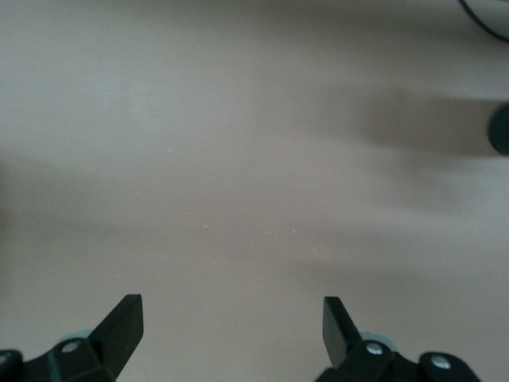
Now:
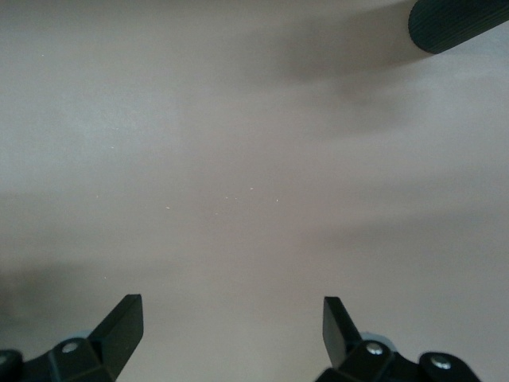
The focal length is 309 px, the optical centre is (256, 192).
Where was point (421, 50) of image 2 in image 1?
[494, 150]
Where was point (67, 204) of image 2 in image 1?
[104, 192]
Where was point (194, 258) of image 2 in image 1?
[215, 282]
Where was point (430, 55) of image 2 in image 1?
[502, 157]
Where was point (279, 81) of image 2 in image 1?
[353, 137]
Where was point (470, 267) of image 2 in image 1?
[482, 369]
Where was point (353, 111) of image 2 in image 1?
[414, 187]
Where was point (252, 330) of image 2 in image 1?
[249, 371]
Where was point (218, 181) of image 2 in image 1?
[264, 214]
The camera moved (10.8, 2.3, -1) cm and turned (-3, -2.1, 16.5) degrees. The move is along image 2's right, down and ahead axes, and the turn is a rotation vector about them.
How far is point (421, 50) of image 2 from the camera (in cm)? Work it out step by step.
In image 1: (494, 150)
Lens distortion: small
Corrected for the turn = (494, 150) rotated by (3, 2.1, -16.5) degrees = (491, 61)
Shift in x = 491 - 421 = 70 px
Pixels from centre = 491 - 256 = 235 px
Depth = (focal length * move right - pixels from centre * move ahead) / shift = (309 * 10.8 - 235 * (-1)) / 70 = (3337.2 - (-235)) / 70 = 3572.2 / 70 = 51.0 cm
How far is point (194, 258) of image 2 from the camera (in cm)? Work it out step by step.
In image 1: (215, 282)
Lens distortion: small
Corrected for the turn = (215, 282) rotated by (3, 2.1, -16.5) degrees = (251, 271)
Shift in x = 251 - 194 = 57 px
Pixels from centre = 251 - 256 = -5 px
Depth = (focal length * move right - pixels from centre * move ahead) / shift = (309 * 10.8 - (-5) * (-1)) / 57 = (3337.2 - 5) / 57 = 3332.2 / 57 = 58.5 cm
